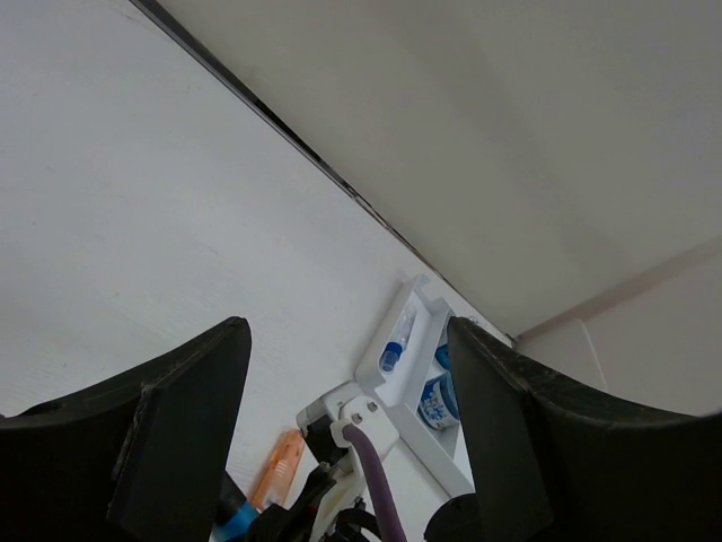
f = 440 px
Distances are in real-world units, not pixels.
Say how far the spot at (305, 390) is from the spot at (88, 237). Answer: 0.239 meters
Looking at this photo, is the spot at (1, 270) or the spot at (643, 221) farther from where the picture was taken? Answer: the spot at (643, 221)
Please tell me the depth of the spot at (88, 237) as seen from the camera. Answer: 0.348 meters
what is distance of the spot at (305, 390) to the camera Answer: 0.450 meters
Say which is nearer to the lens: the spot at (401, 33) or the spot at (34, 374). Answer: the spot at (34, 374)
I'm wondering how far the spot at (357, 198) is from the spot at (1, 270). Answer: 0.540 meters
depth from camera for the spot at (357, 198) Answer: 0.762 meters
Checking: how far is the spot at (643, 221) from the spot at (401, 33)? Answer: 0.557 meters
